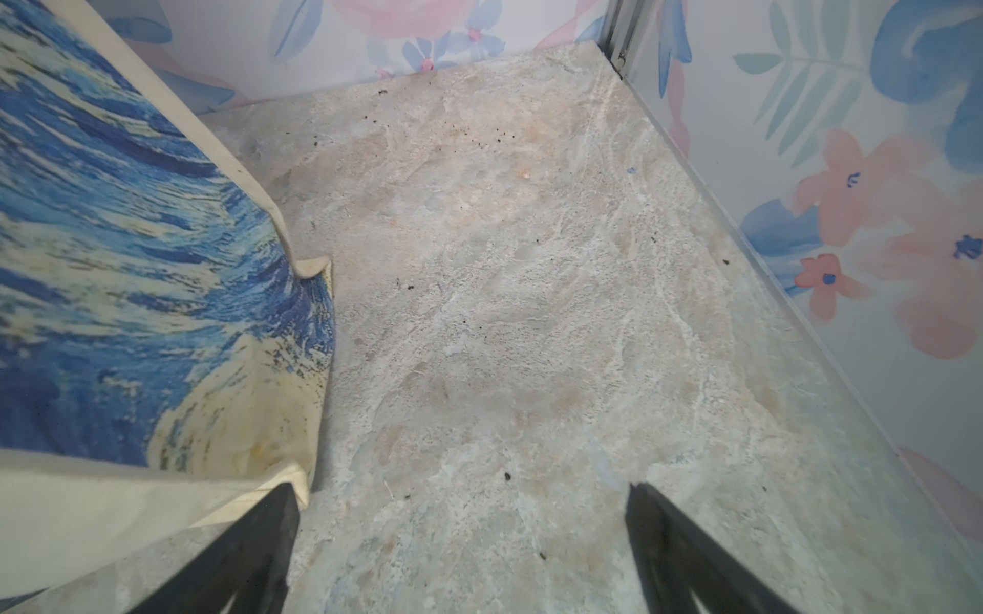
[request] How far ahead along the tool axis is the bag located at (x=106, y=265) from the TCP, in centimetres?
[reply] 5 cm
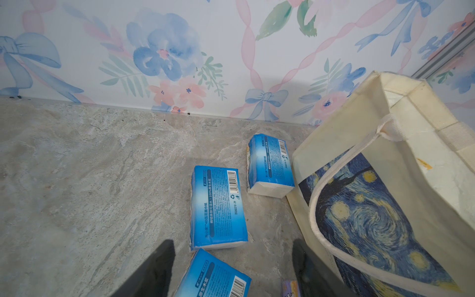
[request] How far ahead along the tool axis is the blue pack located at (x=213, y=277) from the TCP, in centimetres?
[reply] 7 cm
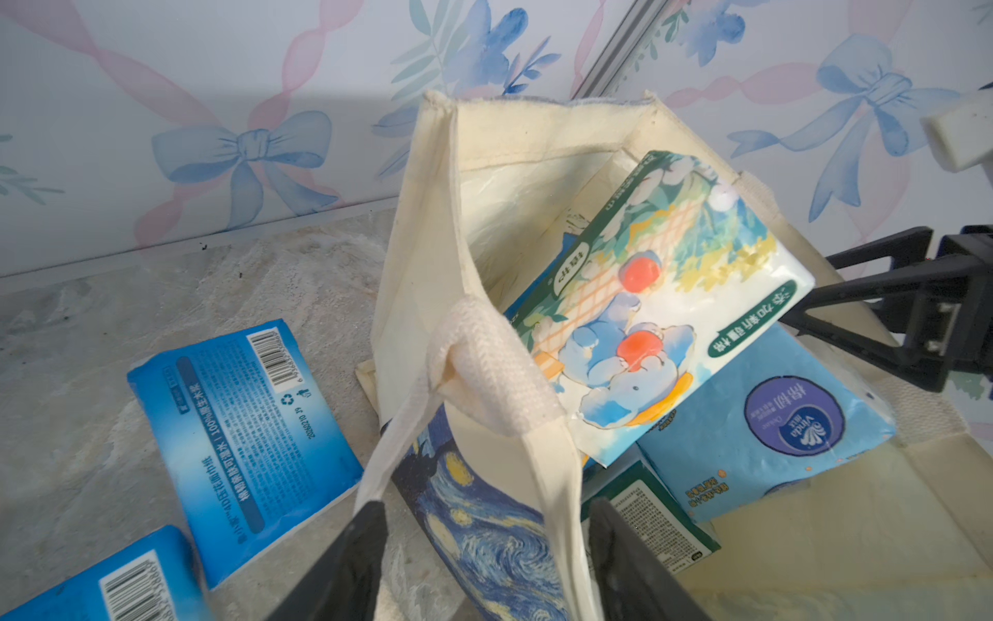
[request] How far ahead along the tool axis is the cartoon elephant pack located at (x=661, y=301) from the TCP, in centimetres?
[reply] 7 cm
